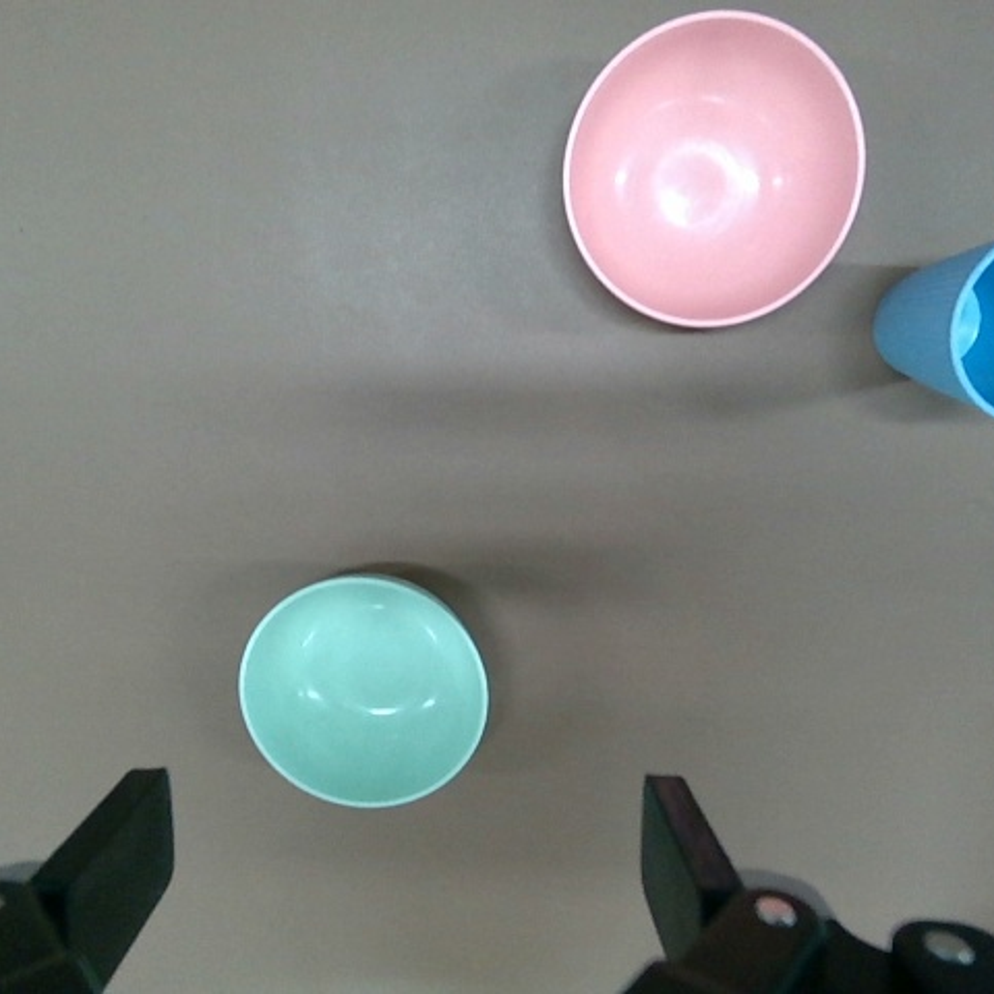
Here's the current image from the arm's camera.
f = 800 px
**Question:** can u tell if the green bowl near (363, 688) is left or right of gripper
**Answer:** left

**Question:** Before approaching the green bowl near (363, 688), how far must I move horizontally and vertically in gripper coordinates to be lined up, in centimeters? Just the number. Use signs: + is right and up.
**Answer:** -4.8, -8.9

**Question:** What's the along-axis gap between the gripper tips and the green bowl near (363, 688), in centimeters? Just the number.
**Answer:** 30.7

